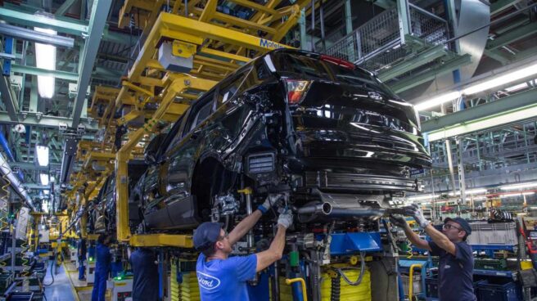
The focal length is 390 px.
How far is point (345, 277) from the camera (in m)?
2.79
